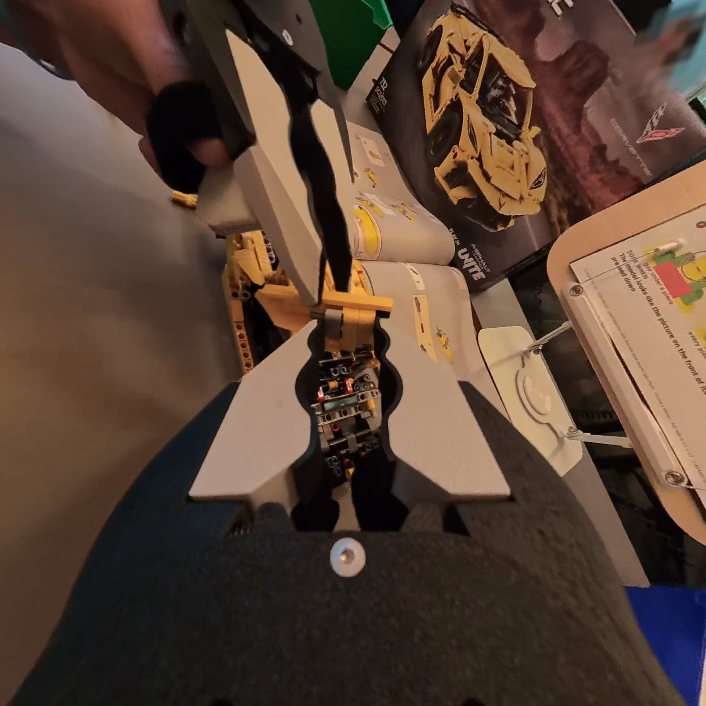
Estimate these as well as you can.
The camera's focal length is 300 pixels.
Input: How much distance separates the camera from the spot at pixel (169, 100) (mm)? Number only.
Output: 118
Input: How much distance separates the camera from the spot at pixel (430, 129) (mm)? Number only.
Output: 445
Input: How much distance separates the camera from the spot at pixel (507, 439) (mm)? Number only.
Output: 75
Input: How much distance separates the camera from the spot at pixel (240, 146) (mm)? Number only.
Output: 111
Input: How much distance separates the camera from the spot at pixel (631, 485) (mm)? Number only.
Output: 1878
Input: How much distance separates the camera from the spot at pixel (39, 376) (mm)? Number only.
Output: 168
